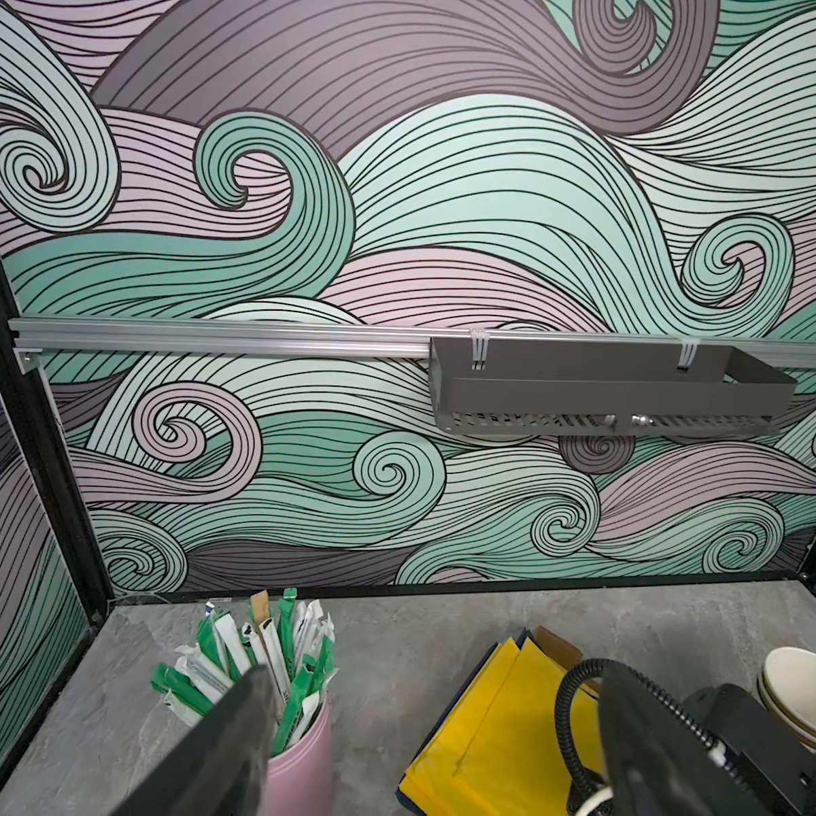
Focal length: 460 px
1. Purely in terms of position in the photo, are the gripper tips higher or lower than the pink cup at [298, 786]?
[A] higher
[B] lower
[A] higher
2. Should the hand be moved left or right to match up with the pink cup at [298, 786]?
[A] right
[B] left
[B] left
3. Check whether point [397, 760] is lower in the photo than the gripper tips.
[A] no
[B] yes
[B] yes
